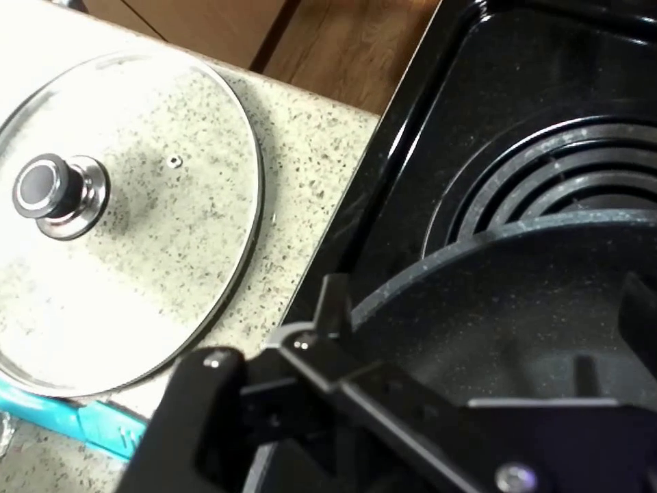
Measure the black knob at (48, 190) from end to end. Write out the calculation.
True size ~ 4.4 cm
Endpoints: (47, 154), (49, 218)
Apparent size = sqrt((49 - 47)**2 + (218 - 154)**2) = 64 px
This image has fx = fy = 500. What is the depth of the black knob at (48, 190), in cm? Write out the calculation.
Depth = focal length * true size / apparent size = 500 * 4.4 / 64 = 34.4 cm
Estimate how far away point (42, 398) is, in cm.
34.1
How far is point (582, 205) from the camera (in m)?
0.242
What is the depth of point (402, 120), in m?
0.275
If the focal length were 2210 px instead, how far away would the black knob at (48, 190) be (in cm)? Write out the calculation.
Depth = focal length * true size / apparent size = 2210 * 4.4 / 64 = 151.9 cm
